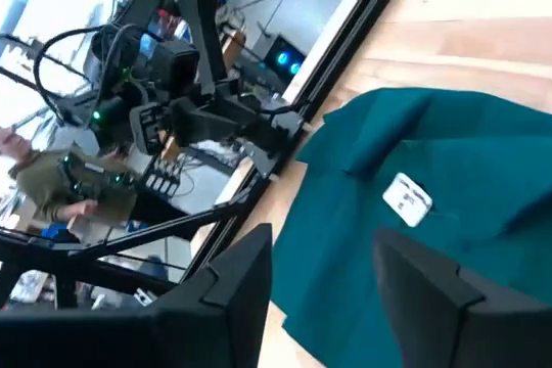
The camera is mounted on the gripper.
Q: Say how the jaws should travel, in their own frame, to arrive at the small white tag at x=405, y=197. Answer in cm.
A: right 10.4; down 7.9; forward 21.8
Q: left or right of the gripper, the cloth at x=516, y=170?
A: right
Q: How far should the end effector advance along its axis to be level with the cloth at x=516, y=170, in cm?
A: 13.0
